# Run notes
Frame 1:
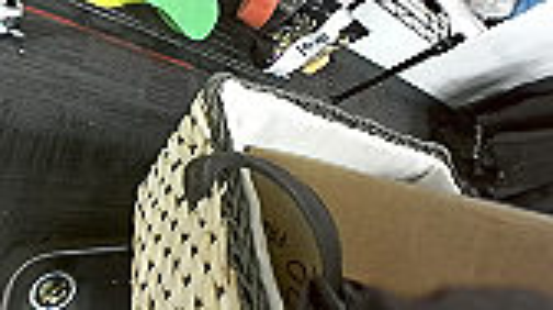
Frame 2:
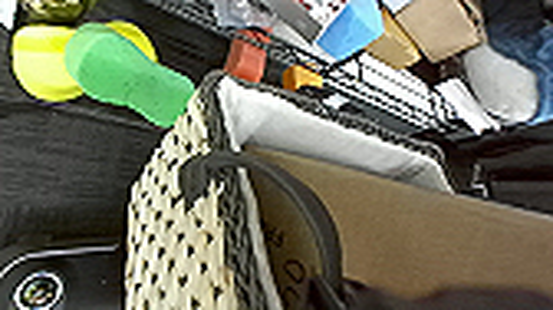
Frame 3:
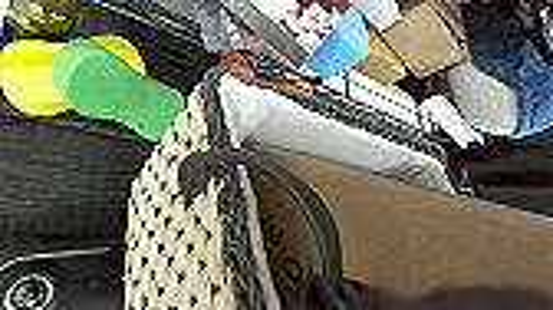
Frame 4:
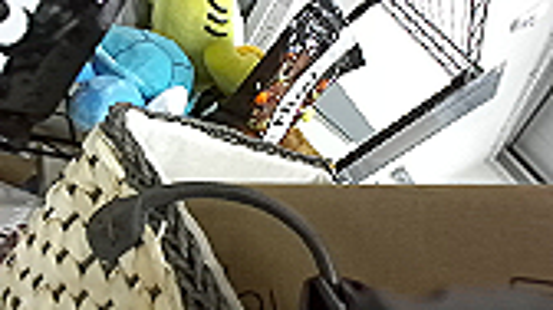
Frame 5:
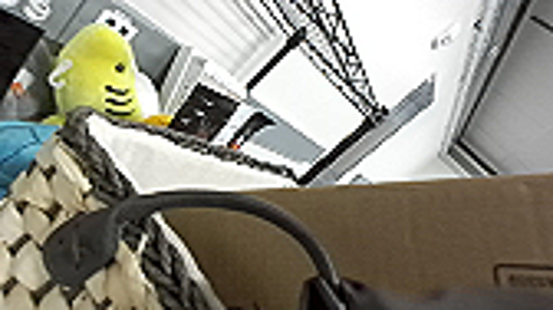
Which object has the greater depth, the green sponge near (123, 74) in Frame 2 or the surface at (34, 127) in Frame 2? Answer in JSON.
{"value": "surface at (34, 127) in Frame 2"}
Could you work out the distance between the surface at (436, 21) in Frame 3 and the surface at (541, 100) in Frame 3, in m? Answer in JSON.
{"value_m": 0.20}
